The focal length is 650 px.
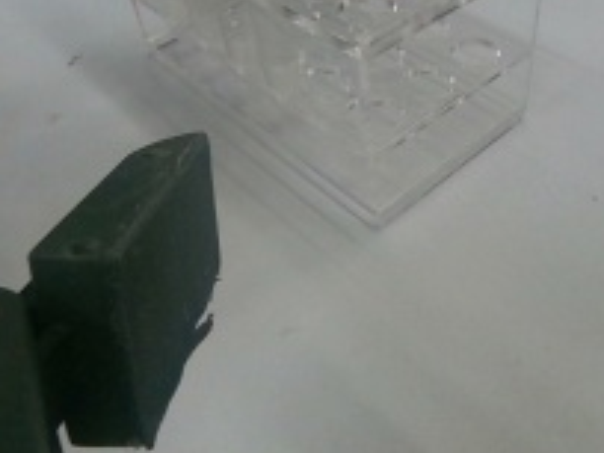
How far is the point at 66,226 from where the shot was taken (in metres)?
0.080

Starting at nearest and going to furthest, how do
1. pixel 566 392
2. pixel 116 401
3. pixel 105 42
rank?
pixel 116 401 → pixel 566 392 → pixel 105 42

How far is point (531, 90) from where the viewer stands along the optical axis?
252 millimetres

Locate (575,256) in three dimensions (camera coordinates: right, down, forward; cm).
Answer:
(8.7, 1.0, 19.7)

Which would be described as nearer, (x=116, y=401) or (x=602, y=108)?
(x=116, y=401)

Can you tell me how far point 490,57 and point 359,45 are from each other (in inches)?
2.93

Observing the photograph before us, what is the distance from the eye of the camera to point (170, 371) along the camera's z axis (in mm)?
88

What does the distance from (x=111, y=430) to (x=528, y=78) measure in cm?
22.8

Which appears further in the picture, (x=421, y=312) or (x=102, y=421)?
(x=421, y=312)

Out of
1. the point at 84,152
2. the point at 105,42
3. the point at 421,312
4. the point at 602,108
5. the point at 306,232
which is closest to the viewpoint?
the point at 421,312

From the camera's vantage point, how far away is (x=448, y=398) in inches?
6.86

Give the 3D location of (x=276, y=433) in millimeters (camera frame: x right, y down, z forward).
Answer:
(-6, 54, 176)

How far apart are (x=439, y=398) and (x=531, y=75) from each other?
15.0 centimetres

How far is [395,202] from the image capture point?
219 mm

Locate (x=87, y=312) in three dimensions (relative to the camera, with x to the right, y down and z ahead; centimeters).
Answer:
(-2.3, 0.9, 7.5)

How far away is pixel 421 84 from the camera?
223 millimetres

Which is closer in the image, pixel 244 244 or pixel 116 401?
pixel 116 401

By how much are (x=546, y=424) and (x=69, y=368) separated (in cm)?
13.1

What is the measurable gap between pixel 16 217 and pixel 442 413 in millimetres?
164

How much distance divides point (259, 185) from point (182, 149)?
0.141 metres

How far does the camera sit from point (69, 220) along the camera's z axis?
80 millimetres

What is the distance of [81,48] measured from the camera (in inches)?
12.25

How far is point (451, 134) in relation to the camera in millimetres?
235
